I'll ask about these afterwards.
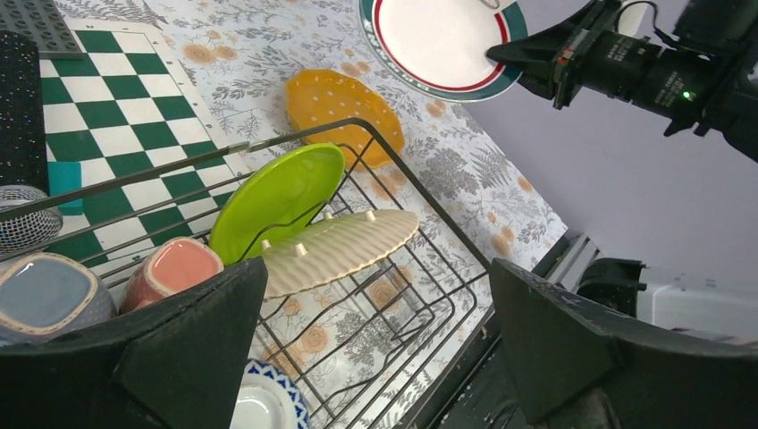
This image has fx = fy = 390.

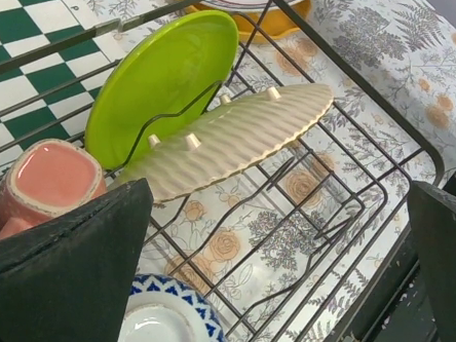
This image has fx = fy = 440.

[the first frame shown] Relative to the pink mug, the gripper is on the right.
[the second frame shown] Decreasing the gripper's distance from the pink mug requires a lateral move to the left.
